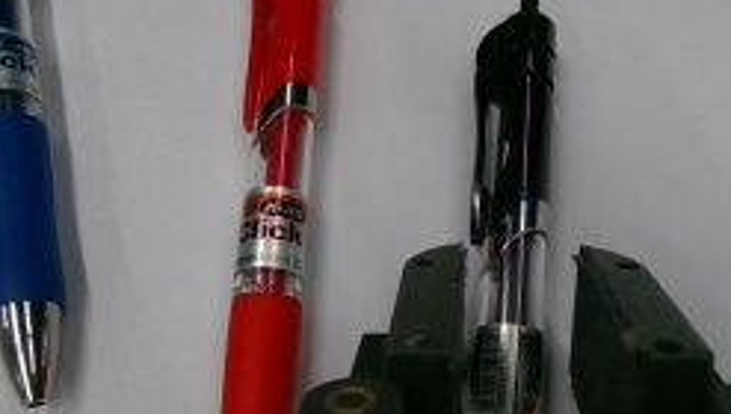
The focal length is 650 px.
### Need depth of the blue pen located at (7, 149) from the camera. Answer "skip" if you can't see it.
Approximately 12.6 centimeters

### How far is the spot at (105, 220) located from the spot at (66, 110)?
Approximately 2.8 centimeters

